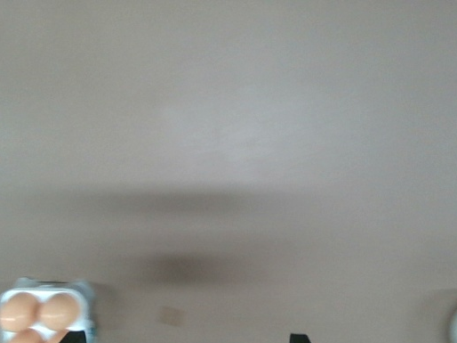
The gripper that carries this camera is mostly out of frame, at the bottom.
**How far ahead, along the approach direction, is the egg @ (x=17, y=314) from the gripper fingers? Reply in plain English.**
It's 212 mm.

**Looking at the gripper, is the egg @ (x=17, y=314) off to its left or its right? Reply in plain English.**
Hmm, left.

